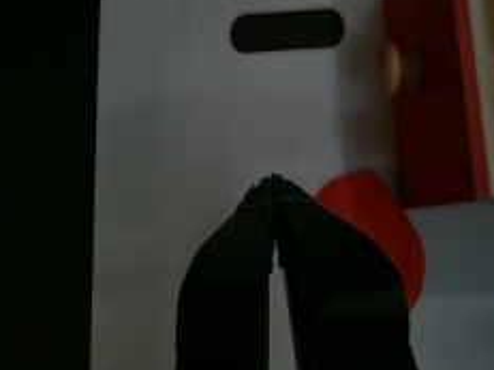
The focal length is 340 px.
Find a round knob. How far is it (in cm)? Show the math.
Pixel: (407, 75)
Endpoints: (383, 70), (420, 70)
Apparent size = 420 − 383 = 37 px
Actual size ≈ 2.0 cm
Depth = focal length × actual size / apparent size = 340 × 2.0 / 37 = 18.4 cm
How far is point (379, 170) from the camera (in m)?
0.23
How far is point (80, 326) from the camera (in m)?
0.24
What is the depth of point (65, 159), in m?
0.25
